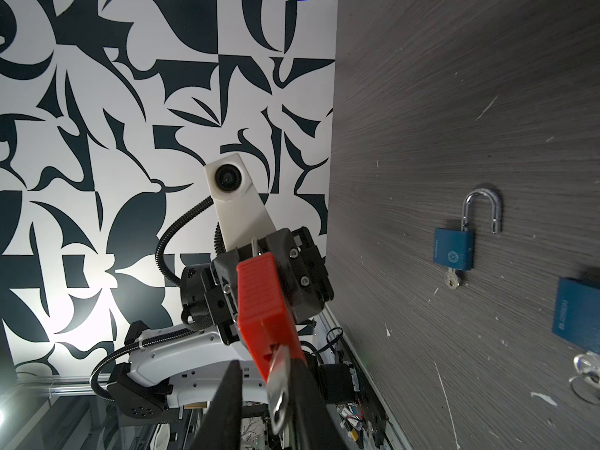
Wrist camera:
From the camera's point of view, is the spot at pixel <312, 207> more than 33 centimetres away? yes
From the camera's point of view, is the key located at <279, 383> more than 4 centimetres away? yes
From the camera's point of view, is the spot at pixel <201, 53> more than 40 centimetres away? yes
From the camera's point of view, is the spot at pixel <234, 288> more than 8 centimetres away? yes
